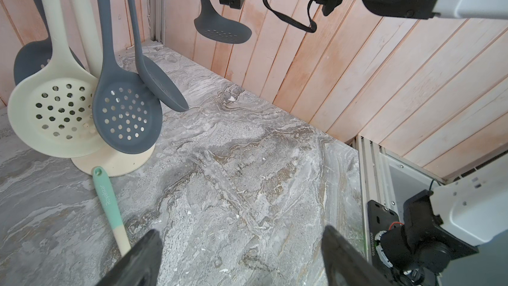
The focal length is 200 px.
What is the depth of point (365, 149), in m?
0.593
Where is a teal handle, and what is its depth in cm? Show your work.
Pixel: (102, 183)
Edges: (96, 166), (117, 226)
Size in the image = sqrt((117 - 96)^2 + (226 - 166)^2) = 64 px
Real size ≈ 10.3 cm
Distance from the camera = focal length * real size / size in the image = 200 * 10.3 / 64 = 32.2 cm
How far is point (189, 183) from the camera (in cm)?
37.3
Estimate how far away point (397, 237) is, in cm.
36.1
